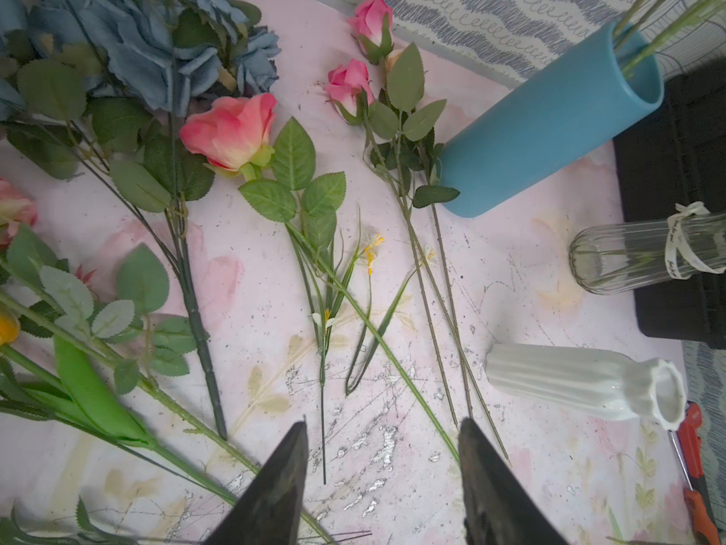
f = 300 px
From this vantage point, how far off is the spot at pixel (101, 159), in mm? Roughly is fine.
263 mm
From this vantage point, how far off is the floral mat at pixel (543, 471), in mm? Roughly is fine.
396 mm
From this vantage point, how far off is the spot at pixel (324, 111), in mm? Roughly is fine.
353 mm
From this vantage point, how far off is the spot at pixel (680, 390), in mm? Roughly is fine.
234 mm
From this vantage point, how far off is the spot at pixel (154, 346), in mm? Roughly is fine.
261 mm
From this vantage point, how far off is the spot at pixel (384, 369), in mm? Roughly is fine.
338 mm
Which has the larger depth value, the spot at pixel (590, 55) or the spot at pixel (138, 528)?
the spot at pixel (138, 528)
Estimate the true distance between the spot at pixel (154, 346) and the floral mat at pixel (543, 471). Measure in mm. Roughly is fine.
471 mm
